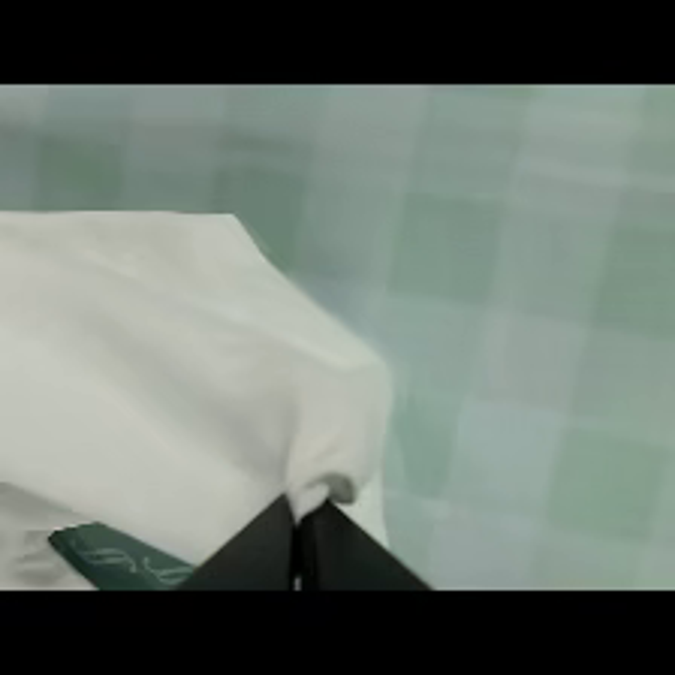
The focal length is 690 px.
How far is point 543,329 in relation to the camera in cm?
27.6

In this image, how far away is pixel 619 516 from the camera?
0.908ft

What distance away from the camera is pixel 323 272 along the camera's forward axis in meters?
0.291

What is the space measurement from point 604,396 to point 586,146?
0.321 ft

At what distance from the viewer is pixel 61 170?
1.009 feet

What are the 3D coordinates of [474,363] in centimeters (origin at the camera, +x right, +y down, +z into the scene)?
(7.4, -0.5, 28.2)

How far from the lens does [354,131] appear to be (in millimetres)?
284

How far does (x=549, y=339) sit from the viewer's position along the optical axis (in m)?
0.276

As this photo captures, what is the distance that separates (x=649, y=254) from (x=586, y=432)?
0.239ft

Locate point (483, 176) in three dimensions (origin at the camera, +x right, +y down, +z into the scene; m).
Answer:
(0.076, -0.080, 0.276)

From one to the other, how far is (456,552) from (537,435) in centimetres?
6.0

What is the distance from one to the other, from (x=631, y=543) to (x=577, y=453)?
42 millimetres

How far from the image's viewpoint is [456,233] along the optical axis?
280 mm

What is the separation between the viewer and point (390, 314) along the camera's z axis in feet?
0.942

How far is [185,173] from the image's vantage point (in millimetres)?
298

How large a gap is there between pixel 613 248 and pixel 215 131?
0.553 feet

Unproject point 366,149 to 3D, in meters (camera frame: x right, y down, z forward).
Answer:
(0.030, -0.093, 0.284)

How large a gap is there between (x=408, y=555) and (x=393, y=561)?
0.156 m
